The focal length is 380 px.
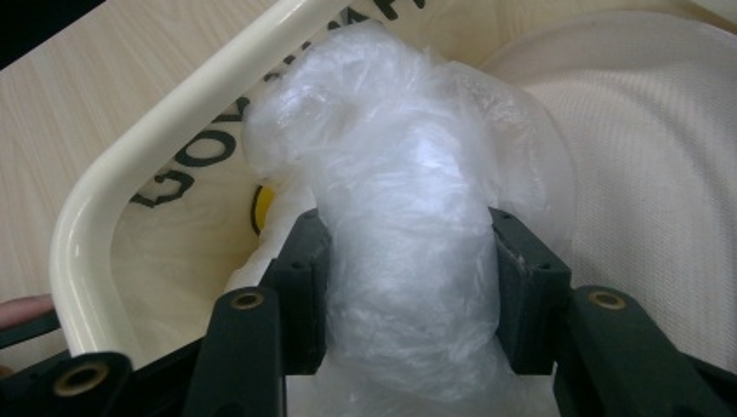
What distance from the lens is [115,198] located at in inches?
3.76

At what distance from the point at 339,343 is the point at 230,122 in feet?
0.229

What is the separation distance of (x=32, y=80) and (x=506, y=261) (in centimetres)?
44.1

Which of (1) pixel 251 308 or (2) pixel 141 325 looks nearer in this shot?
(1) pixel 251 308

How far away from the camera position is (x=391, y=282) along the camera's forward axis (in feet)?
0.259

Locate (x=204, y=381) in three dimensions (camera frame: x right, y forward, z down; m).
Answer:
(-0.022, 0.050, 0.023)

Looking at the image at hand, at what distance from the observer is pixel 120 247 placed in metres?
0.101

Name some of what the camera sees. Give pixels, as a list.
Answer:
- crumpled clear plastic bag (409, 235)

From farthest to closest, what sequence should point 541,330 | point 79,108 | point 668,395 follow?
point 79,108 > point 541,330 > point 668,395

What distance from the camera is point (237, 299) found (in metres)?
0.068

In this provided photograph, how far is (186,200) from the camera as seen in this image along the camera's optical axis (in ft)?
0.383

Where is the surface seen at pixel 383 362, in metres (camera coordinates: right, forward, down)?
(0.003, 0.077, 0.032)

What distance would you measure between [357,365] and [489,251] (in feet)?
0.124

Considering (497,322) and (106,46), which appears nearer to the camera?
(497,322)

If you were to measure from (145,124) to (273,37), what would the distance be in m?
0.040

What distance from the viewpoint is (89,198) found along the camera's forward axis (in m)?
0.091

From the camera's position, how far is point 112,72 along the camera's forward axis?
32.3cm

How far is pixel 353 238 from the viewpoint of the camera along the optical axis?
84 millimetres
